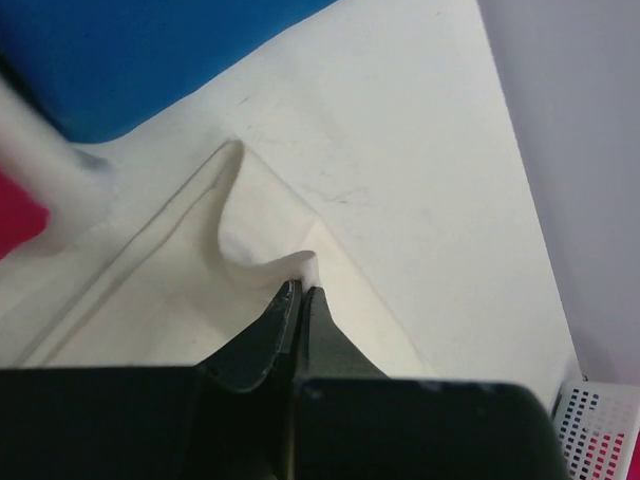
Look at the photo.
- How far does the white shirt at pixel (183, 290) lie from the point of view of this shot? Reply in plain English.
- Seen from the camera, the white shirt at pixel (183, 290) lies at a depth of 0.192 metres.
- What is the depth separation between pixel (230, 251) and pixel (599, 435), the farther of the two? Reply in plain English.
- The depth of pixel (599, 435) exceeds that of pixel (230, 251) by 0.370 metres.
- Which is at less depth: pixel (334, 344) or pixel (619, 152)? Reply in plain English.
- Between pixel (334, 344) and pixel (619, 152), the one that comes first in depth is pixel (334, 344).
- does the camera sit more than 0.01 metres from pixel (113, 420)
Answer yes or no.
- Yes.
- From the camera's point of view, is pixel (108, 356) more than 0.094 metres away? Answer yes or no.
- Yes.
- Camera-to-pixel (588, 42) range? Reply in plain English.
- In this image, the depth of pixel (588, 42) is roughly 0.326 metres.
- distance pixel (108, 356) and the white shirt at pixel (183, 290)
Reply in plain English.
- The real-world distance between pixel (108, 356) and the white shirt at pixel (183, 290) is approximately 0.041 metres.
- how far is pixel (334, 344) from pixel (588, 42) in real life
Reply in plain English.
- The segment joining pixel (588, 42) and pixel (334, 344) has a length of 0.360 metres.
